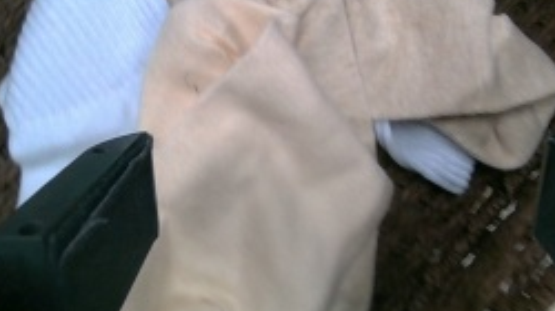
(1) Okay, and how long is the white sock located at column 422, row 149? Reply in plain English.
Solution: It's 1.9 in long.
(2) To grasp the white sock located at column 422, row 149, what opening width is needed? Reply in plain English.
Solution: It's about 0.8 in across.
